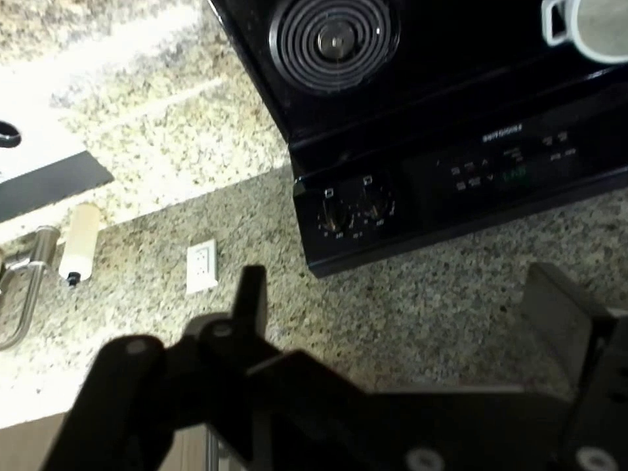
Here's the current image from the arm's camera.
Which object, the surface at (376, 378) or the black coil-burner stove at pixel (444, 71), has more distance to the camera?
[1] the black coil-burner stove at pixel (444, 71) [2] the surface at (376, 378)
Answer: [1]
Find the distance between the surface at (373, 403) and the black coil-burner stove at pixel (444, 71).
[1] 16.6 inches [2] 35.6 inches
Answer: [2]
From the camera, how far is the surface at (218, 330)?
[1] 2.6 inches [2] 4.4 inches [3] 7.7 inches
Answer: [2]
Relative to the camera, is the surface at (55, 260) farther off than the surface at (373, 403)?
[1] Yes [2] No
Answer: [1]
distance from camera to the surface at (58, 215)?
[1] 29.7 inches [2] 44.9 inches
Answer: [2]
Say how far the surface at (55, 260) is from the surface at (58, 215).
[1] 2.7 inches [2] 4.4 inches
Answer: [2]
